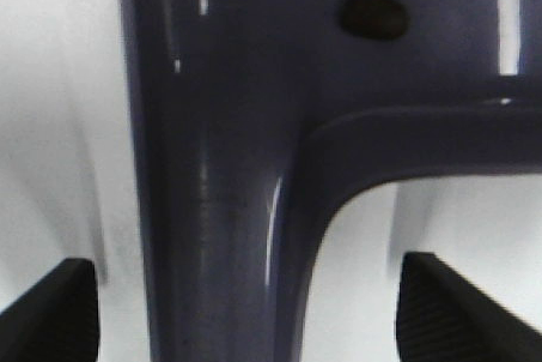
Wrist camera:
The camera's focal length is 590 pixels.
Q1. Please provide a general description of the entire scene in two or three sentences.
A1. A dark, glossy object with a vertical section and a branch extending to the right fills much of the close-up view against a pale background. A dark oval spot or opening is visible near the top of the object. Two black, rounded gripper tips appear in the lower left and lower right corners.

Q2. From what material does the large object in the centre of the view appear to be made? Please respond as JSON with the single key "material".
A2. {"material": "plastic"}

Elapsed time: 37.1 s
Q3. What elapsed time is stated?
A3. 37.1 s

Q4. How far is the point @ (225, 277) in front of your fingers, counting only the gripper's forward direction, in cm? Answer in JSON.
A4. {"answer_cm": 1.3}

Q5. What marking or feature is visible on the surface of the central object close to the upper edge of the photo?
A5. A dark oval spot or opening

